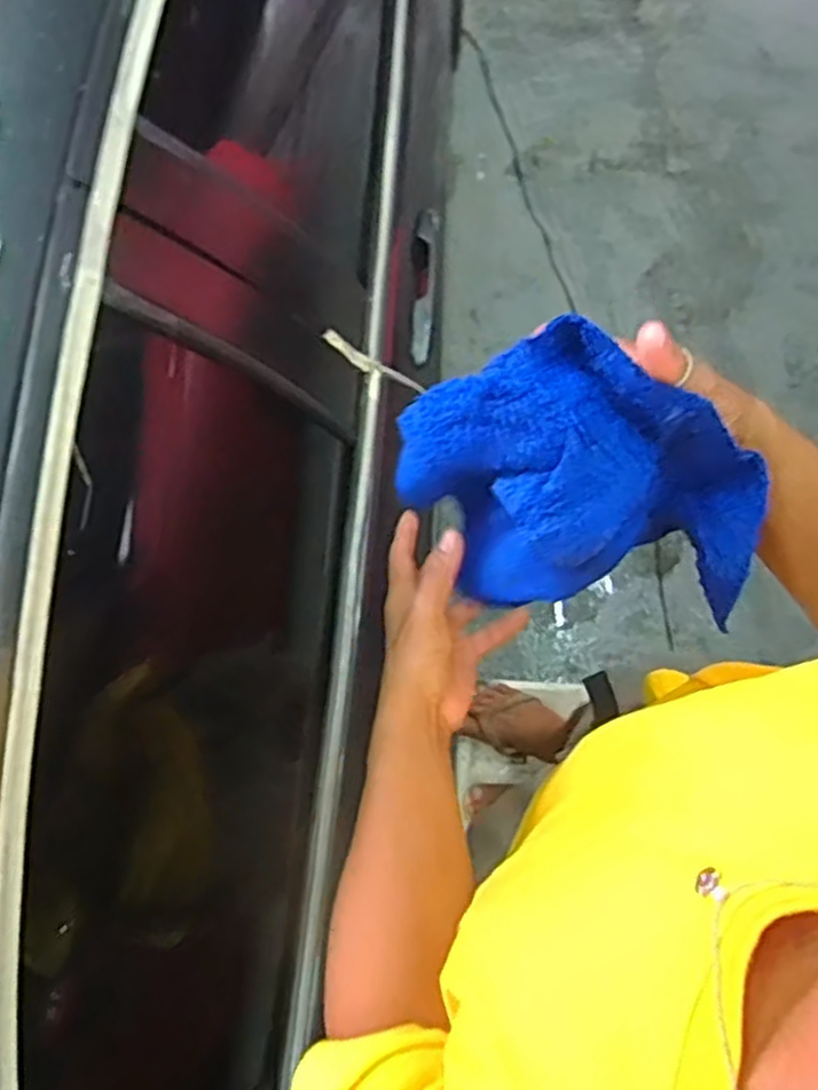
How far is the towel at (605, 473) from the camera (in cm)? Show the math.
Edges: (395, 473), (768, 473)
Physical size ≈ 21.3 cm
Apparent size = 768 − 395 = 373 px
Focal length ≈ 820 px
Distance = focal length × physical size / apparent size = 820 × 21.3 / 373 = 46.8 cm
